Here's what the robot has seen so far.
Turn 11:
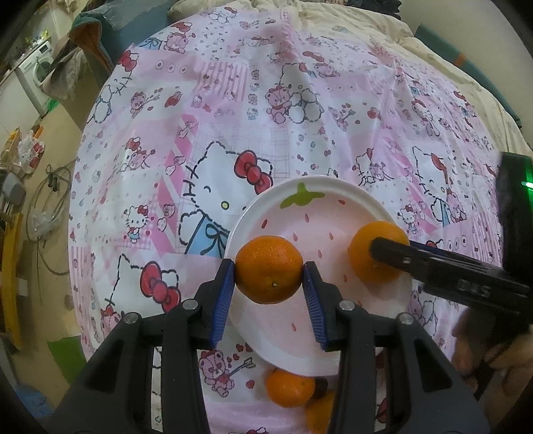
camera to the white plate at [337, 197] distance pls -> Approximately 0.217 metres.
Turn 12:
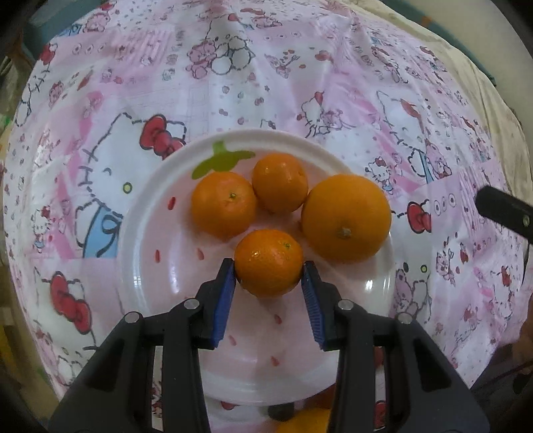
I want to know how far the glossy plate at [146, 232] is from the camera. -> Approximately 0.118 metres.
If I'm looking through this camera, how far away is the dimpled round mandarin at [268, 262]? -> Approximately 0.105 metres.
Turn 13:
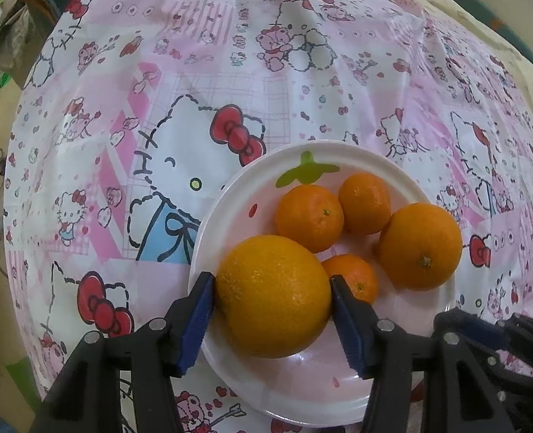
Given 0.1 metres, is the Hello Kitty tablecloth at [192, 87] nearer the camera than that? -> No.
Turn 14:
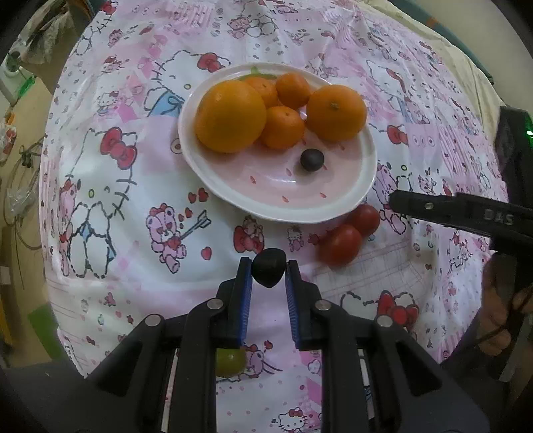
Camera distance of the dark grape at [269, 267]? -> Approximately 0.111 metres.
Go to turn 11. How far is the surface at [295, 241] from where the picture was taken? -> Approximately 0.207 metres.
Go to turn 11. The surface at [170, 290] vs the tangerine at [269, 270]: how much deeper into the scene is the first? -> Approximately 0.048 metres.
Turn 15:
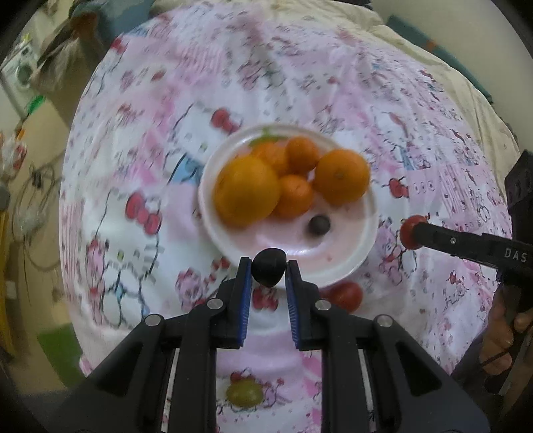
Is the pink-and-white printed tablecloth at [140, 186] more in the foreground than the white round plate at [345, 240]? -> Yes.
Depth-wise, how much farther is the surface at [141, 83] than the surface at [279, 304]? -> Approximately 0.054 metres.
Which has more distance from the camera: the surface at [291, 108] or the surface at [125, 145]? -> The surface at [291, 108].
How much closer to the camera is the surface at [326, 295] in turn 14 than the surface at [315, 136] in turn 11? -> 0.082 metres.
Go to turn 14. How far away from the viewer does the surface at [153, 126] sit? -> Approximately 0.154 metres.
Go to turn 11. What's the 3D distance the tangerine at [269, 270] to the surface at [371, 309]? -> Approximately 0.150 metres.
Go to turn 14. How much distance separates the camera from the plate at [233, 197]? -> Approximately 0.145 metres.
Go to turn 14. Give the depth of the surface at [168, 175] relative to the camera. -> Approximately 0.152 metres.
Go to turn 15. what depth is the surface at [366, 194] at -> Approximately 0.229 metres.
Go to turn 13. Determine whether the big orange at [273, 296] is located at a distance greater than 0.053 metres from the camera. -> Yes.
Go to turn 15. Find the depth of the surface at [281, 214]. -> Approximately 0.205 metres.
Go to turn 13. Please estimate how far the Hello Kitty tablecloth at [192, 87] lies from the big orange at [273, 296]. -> Approximately 0.179 metres.
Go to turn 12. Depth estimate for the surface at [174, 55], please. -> Approximately 0.180 metres.
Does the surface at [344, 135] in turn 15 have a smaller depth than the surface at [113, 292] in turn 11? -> No.
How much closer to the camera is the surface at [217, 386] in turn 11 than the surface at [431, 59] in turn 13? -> 0.108 metres.
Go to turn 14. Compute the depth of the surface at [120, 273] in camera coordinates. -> Approximately 0.119 metres.
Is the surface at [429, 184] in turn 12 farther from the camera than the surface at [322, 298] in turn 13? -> Yes.
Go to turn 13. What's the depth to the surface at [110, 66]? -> Approximately 0.160 metres.
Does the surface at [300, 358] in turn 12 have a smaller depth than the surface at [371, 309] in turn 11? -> Yes.
